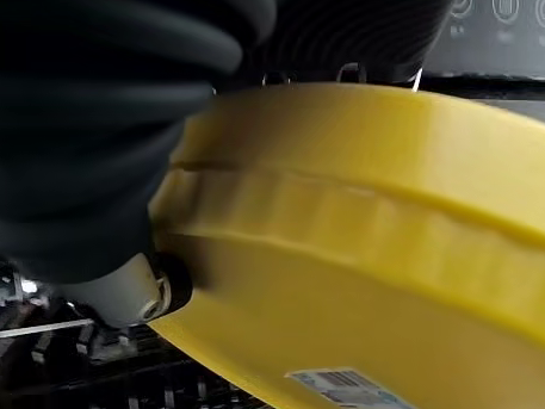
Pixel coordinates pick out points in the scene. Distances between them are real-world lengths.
Distance (point (193, 314), point (382, 43)):
0.12 metres.
point (522, 209) camera distance:
0.06 metres.
nearer item, point (109, 191) vs point (193, 314):
Point (109, 191).
depth reading for point (283, 72):
0.09 metres.
point (298, 97) or point (377, 379) farther away:
Point (377, 379).
point (109, 191) ↔ point (522, 209) distance:
0.07 metres.
depth reading for point (382, 43):
0.08 metres.
3D distance between point (377, 379) and point (298, 97):
0.11 metres.
